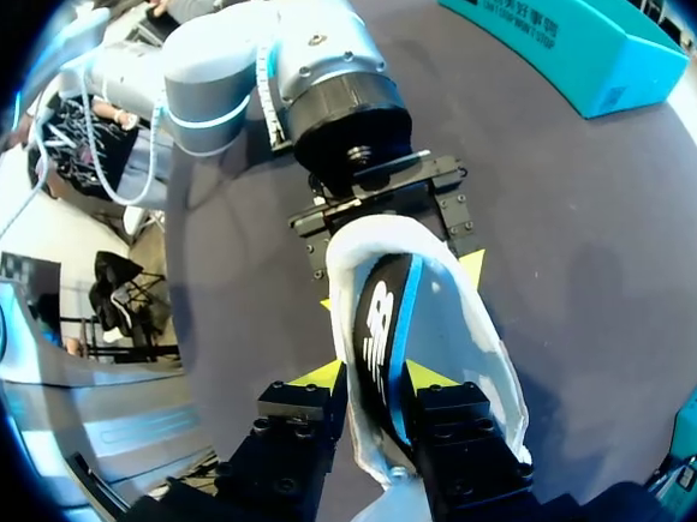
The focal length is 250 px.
the insole at column 380, row 315 range from camera (millimetres): 119
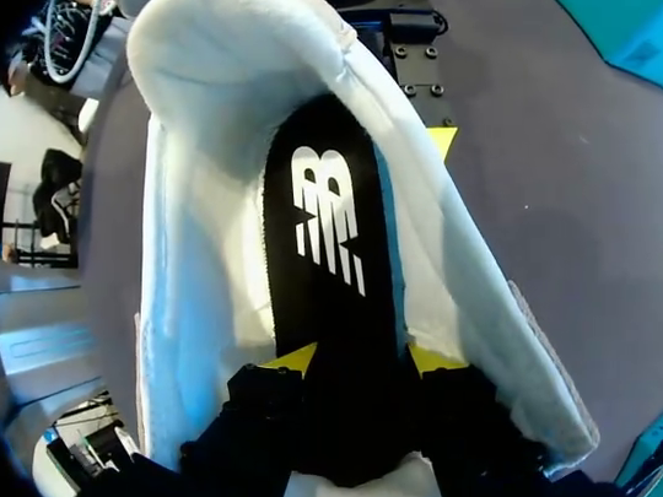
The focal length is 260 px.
the spot at column 532, row 179 range from camera (millimetres): 111
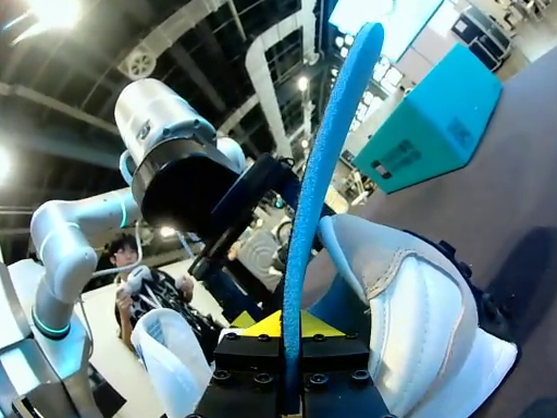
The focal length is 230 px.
the spot at column 412, row 101 range from camera (millimetres): 270
